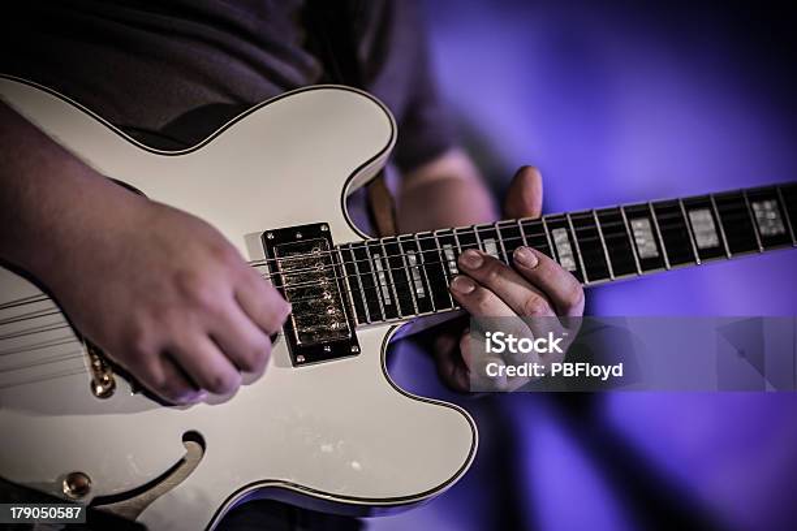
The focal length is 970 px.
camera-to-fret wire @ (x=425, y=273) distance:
66 centimetres.
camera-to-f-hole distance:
58 centimetres.
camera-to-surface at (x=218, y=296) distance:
54 centimetres.
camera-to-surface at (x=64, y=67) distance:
68 centimetres.
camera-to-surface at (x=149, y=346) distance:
54 centimetres.
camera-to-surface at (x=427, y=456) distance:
62 centimetres.
